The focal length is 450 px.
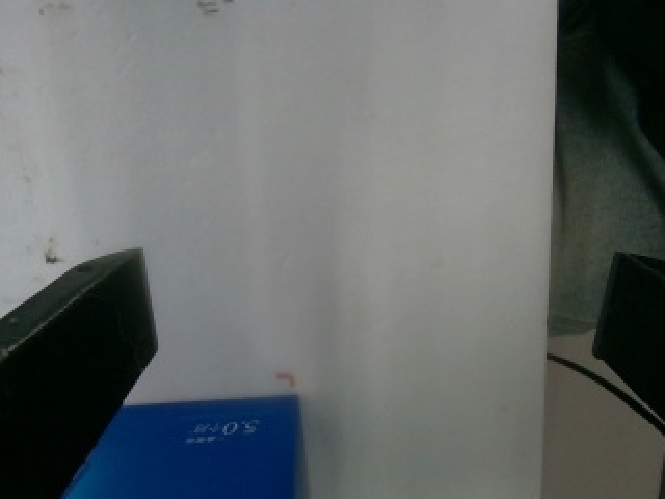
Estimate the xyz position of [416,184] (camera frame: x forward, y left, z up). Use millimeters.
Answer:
(228, -42, 33)

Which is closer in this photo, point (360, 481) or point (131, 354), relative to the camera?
point (131, 354)

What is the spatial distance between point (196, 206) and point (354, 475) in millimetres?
179

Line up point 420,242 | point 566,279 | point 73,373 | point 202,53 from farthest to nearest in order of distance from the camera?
point 566,279 → point 420,242 → point 202,53 → point 73,373

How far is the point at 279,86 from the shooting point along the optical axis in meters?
0.214

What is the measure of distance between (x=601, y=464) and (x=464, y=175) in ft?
3.822

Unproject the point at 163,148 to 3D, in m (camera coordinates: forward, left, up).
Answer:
(0.218, 0.082, 0.049)

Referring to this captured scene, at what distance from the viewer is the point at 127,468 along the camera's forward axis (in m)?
0.195

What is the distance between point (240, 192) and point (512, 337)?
0.546ft

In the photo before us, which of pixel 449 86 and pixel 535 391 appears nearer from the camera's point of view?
pixel 449 86

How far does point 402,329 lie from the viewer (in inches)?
9.66

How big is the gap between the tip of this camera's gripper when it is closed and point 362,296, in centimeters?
12.8

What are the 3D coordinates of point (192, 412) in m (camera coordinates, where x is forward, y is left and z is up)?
(0.237, 0.074, -0.086)

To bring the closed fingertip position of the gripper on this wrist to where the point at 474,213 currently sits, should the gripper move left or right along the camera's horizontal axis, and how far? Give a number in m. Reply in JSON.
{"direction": "right", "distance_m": 0.064}

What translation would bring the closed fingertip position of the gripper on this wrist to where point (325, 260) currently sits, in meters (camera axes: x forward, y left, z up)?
(0.121, 0.012, 0.002)

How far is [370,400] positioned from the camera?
25.4cm

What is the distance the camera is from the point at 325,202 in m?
0.228

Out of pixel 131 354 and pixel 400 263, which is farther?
pixel 400 263

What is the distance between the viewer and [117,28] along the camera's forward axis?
0.205m

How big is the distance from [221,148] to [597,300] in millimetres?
291

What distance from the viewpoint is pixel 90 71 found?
0.684 feet

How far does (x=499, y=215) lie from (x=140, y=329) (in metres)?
0.194

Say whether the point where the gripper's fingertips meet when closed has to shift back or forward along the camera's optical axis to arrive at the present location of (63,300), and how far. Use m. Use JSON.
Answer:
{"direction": "back", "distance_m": 0.046}

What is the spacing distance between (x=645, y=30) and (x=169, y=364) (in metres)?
0.362

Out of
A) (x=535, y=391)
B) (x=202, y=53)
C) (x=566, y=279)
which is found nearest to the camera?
(x=202, y=53)

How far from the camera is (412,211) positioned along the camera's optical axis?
231 millimetres

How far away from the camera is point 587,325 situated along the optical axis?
344mm
